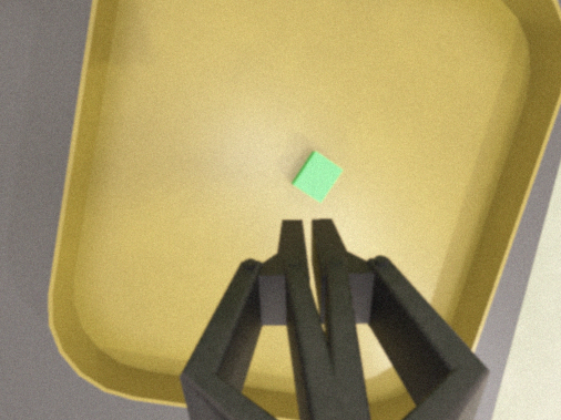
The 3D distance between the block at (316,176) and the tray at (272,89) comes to 6.5 centimeters.
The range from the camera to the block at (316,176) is 22.6 centimeters.
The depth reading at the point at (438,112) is 24.0 centimeters.
